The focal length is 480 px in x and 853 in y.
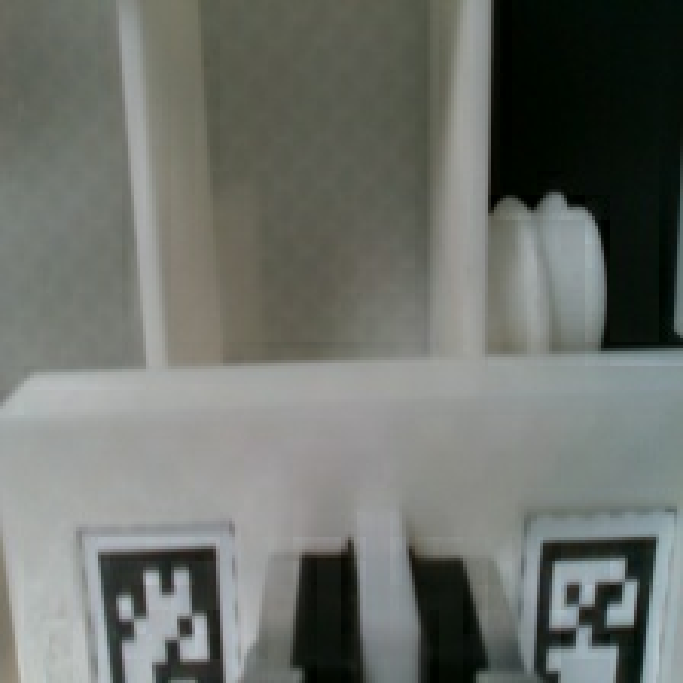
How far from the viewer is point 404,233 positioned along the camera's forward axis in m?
0.132

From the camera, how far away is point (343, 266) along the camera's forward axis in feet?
0.438

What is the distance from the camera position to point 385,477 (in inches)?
2.75

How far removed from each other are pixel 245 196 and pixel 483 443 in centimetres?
8.3

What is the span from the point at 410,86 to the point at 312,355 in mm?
49

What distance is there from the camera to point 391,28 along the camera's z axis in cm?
12.5

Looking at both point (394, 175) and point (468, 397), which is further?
point (394, 175)

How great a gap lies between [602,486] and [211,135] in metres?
0.102

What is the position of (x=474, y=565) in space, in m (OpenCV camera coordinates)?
(0.019, 0.019, 0.072)

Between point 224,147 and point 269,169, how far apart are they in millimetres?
12

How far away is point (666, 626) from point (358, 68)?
0.095 metres

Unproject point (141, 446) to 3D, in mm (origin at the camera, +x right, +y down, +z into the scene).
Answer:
(-29, 9, 68)

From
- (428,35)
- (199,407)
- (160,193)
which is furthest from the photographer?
(428,35)

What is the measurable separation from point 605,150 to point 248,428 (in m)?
0.110

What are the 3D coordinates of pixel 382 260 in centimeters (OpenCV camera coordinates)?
(1.0, -1.2, 13.3)

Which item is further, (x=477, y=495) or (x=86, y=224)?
(x=86, y=224)

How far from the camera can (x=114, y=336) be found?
0.136m

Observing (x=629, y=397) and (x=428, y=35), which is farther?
(x=428, y=35)

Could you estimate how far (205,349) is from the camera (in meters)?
0.119

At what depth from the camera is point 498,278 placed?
0.321ft

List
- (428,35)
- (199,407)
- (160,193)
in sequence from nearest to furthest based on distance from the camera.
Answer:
(199,407) → (160,193) → (428,35)

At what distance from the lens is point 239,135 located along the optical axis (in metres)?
0.129

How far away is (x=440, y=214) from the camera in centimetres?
11.7
